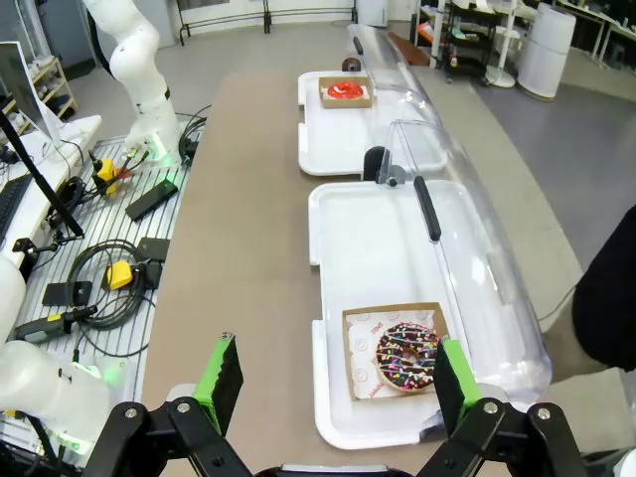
Depth difference? the surface at (593, 72) vs. the surface at (60, 288). Measure in cm. Roughly is fine. Leave out the unit. 273
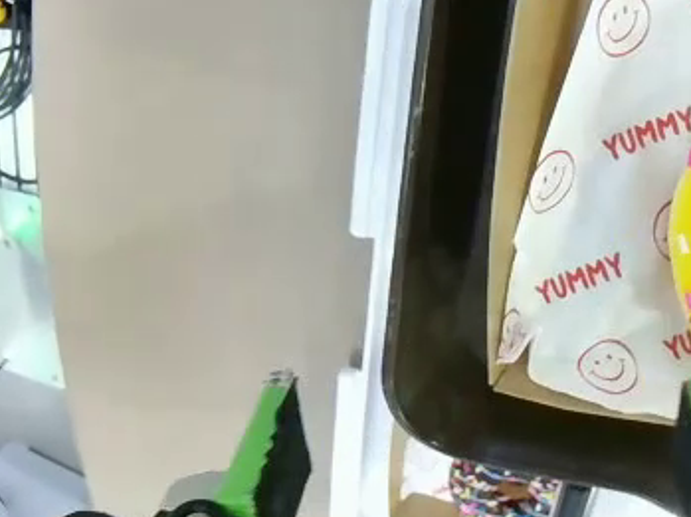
Depth difference? the surface at (6, 317) vs. the surface at (60, 80). Measure in cm. Roughly is fine. Leave out the unit. 23
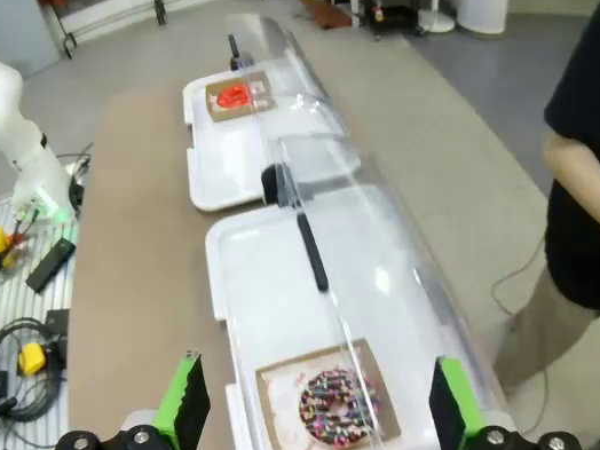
Depth difference? the surface at (541, 9) vs. the surface at (309, 178). Measure in cm. Roughly is fine. Leave out the unit. 289
